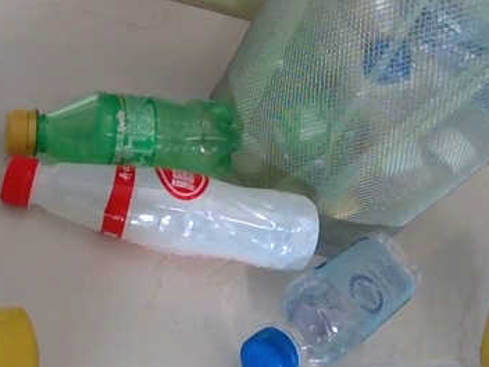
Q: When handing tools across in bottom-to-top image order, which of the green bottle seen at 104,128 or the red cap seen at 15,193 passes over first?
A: the red cap
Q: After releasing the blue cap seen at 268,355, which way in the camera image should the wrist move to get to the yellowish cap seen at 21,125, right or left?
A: left
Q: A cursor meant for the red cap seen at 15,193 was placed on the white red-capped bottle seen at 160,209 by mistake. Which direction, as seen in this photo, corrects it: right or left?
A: left
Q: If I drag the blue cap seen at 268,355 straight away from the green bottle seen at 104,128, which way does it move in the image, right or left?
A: right
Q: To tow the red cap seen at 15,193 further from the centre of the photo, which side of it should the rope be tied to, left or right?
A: left
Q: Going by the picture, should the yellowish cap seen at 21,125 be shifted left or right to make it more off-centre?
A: left
